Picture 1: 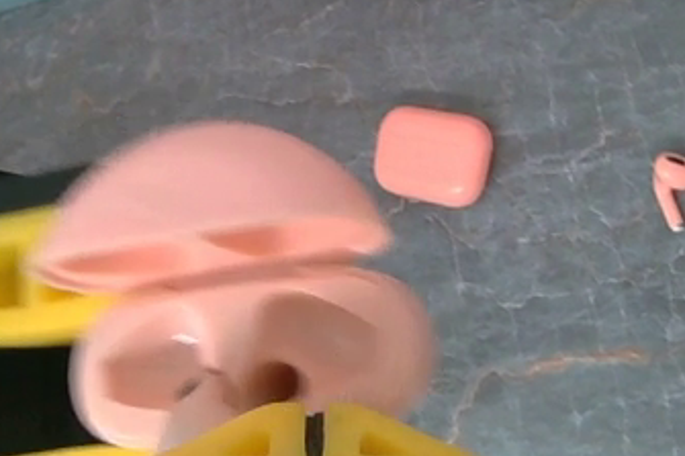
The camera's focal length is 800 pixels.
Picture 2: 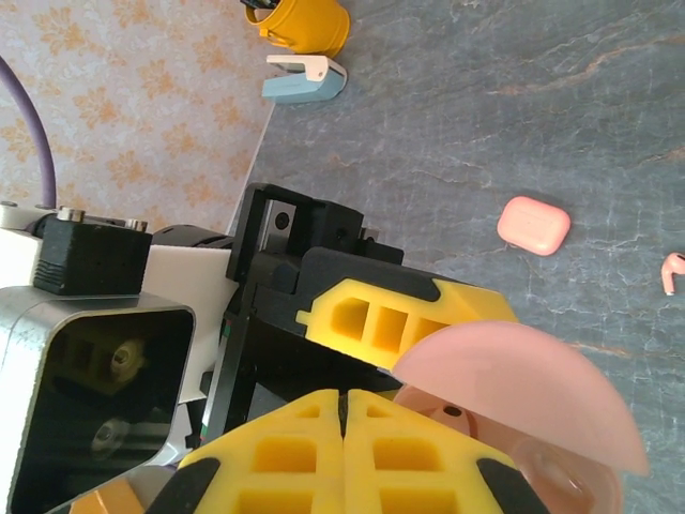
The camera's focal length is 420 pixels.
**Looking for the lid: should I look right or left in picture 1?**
left

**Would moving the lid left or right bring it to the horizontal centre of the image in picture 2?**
left

